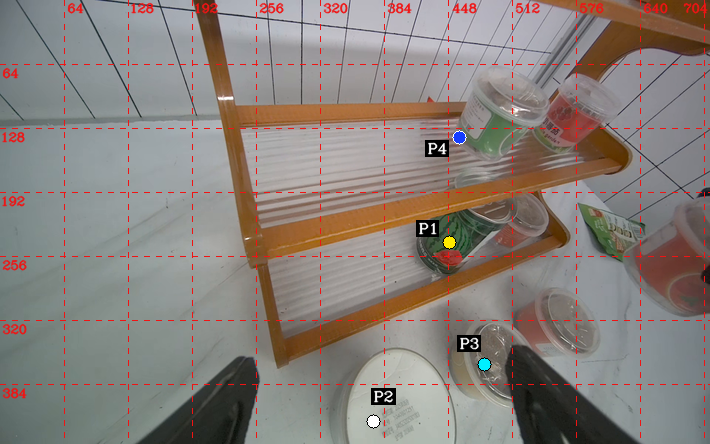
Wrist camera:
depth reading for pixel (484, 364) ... 25 centimeters
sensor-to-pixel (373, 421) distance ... 17 centimeters
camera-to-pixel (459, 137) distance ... 28 centimeters
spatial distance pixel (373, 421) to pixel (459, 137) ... 26 centimeters
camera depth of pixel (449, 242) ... 30 centimeters
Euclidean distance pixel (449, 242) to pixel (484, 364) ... 12 centimeters
